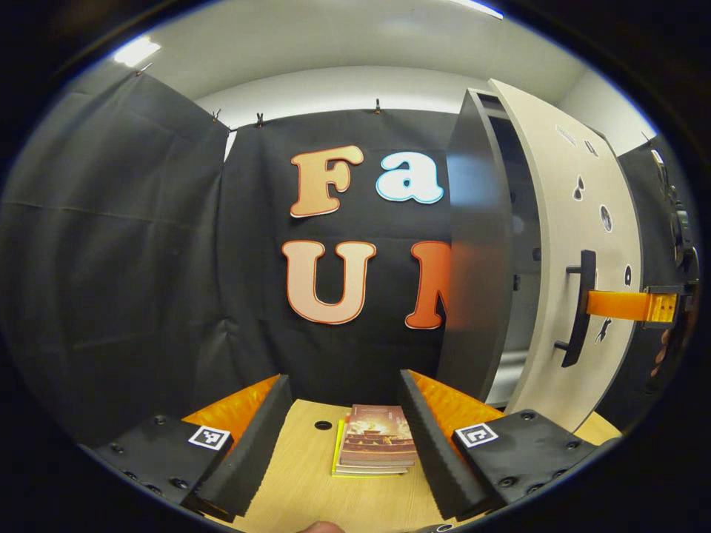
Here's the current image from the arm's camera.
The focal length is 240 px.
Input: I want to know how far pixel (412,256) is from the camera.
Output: About 69.9 cm.
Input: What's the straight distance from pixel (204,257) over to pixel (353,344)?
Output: About 62.5 cm.
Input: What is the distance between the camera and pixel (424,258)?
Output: About 68.5 cm.
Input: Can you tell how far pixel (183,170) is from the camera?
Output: About 60.4 cm.
